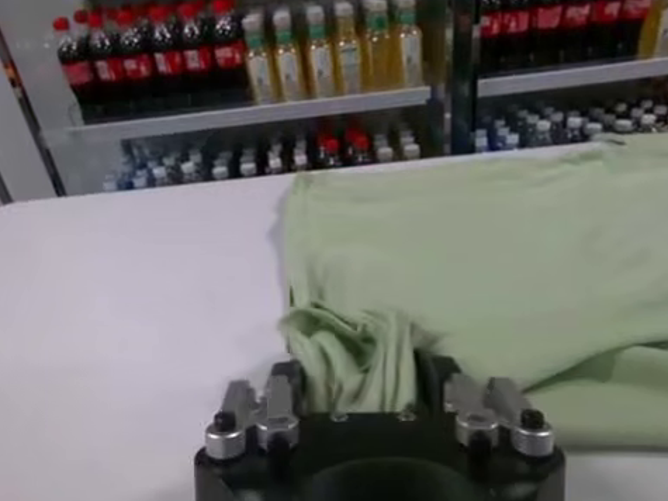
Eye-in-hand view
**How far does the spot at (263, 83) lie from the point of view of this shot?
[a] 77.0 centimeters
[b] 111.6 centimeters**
[b] 111.6 centimeters

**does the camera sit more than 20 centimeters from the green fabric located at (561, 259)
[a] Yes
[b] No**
[a] Yes

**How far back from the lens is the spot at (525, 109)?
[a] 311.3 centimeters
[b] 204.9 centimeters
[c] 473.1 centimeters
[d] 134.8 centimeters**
[d] 134.8 centimeters

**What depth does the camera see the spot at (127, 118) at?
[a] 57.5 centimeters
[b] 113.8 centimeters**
[b] 113.8 centimeters

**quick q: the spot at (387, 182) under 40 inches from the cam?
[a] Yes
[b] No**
[a] Yes

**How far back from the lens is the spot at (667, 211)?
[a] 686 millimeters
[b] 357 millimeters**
[b] 357 millimeters

